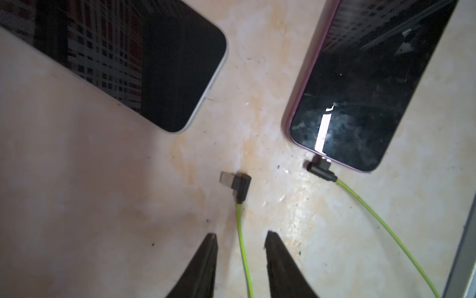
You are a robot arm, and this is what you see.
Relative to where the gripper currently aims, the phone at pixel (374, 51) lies 0.089 m right and 0.091 m up.
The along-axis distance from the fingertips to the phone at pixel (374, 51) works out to 0.063 m.
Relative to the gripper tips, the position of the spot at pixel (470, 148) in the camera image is higher.
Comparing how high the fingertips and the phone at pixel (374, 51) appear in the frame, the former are lower.
